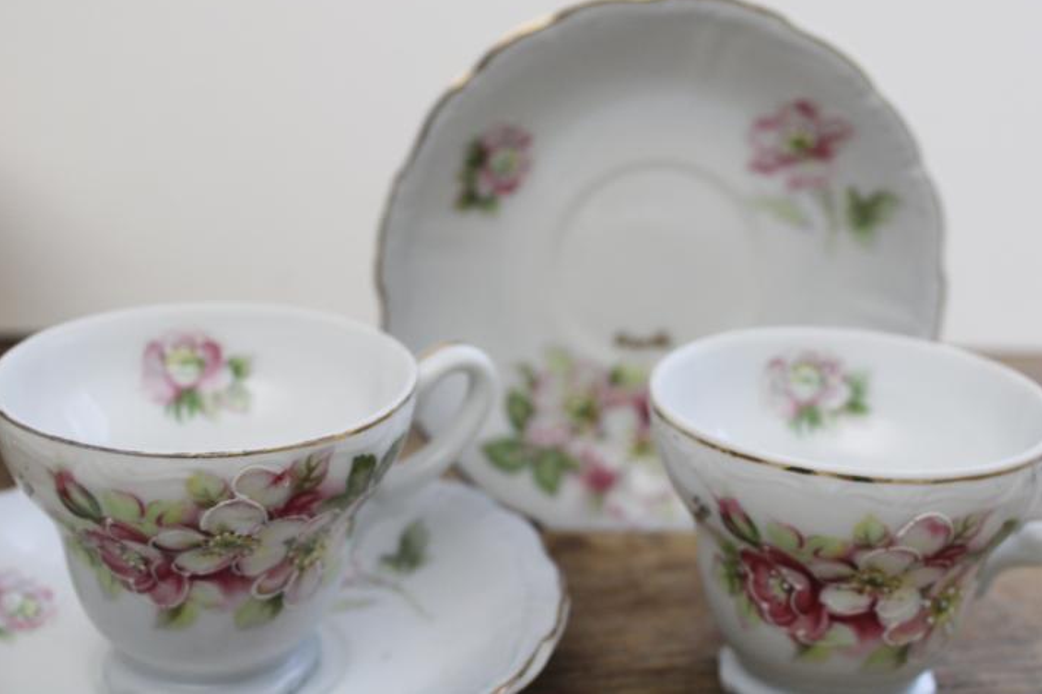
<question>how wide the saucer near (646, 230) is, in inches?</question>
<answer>5.3 inches.</answer>
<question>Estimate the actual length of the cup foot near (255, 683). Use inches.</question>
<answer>1.8 inches.</answer>
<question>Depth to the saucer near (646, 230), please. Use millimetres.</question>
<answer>459 millimetres.</answer>
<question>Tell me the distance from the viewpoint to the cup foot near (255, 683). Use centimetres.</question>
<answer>37.7 centimetres.</answer>
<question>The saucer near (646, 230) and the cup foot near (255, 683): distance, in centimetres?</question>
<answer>14.9 centimetres.</answer>
